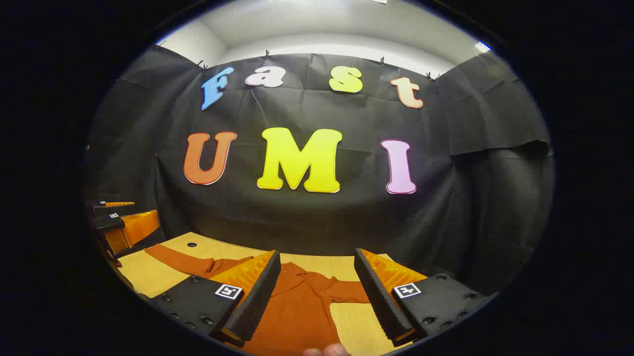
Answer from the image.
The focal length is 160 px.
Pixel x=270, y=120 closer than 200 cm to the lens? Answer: yes
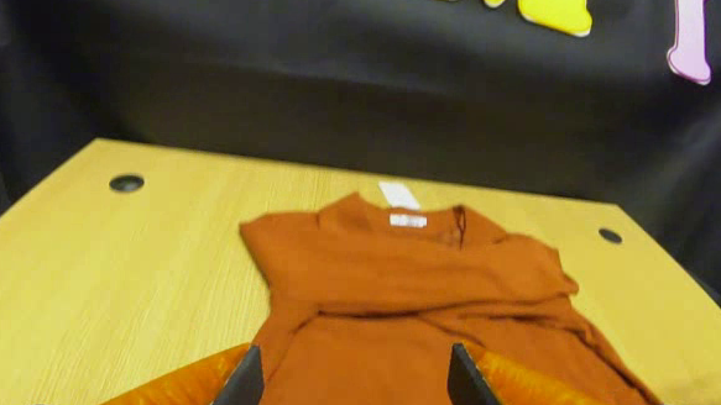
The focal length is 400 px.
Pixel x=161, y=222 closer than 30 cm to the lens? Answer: no
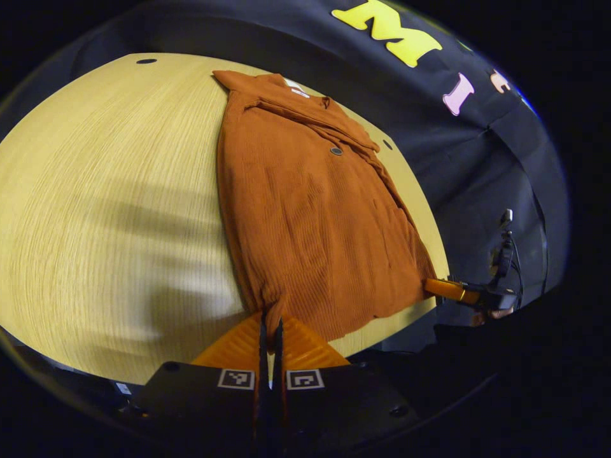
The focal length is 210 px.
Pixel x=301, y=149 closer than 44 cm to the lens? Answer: yes
